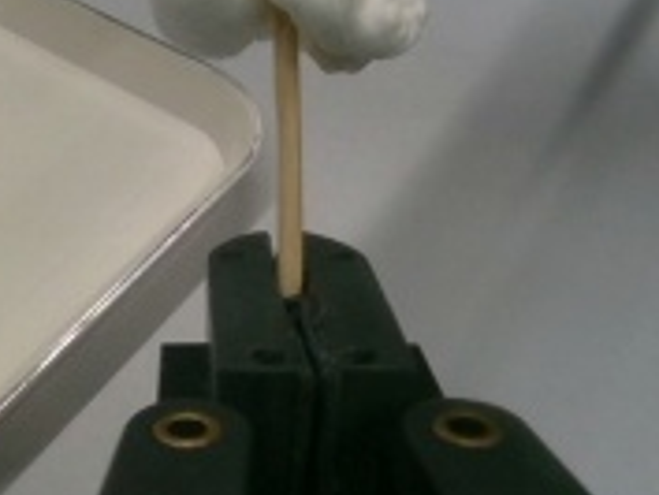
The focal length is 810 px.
Operator: Give me the range from the camera to the spot at (310,269). Round it.
Robot: Estimated at 4 in.
Operator: What depth does the camera see the spot at (53,68) at? Round it.
Robot: It's 10 in away.
Operator: What depth would a depth sensor at the camera report for the spot at (169,120)? Round it.
Robot: 9 in from the camera.
Operator: Is the spot at (50,280) at less than 3 in from the camera?
Robot: No.
Operator: Camera distance of the spot at (251,1)? Round it.
Robot: It's 4 in away.
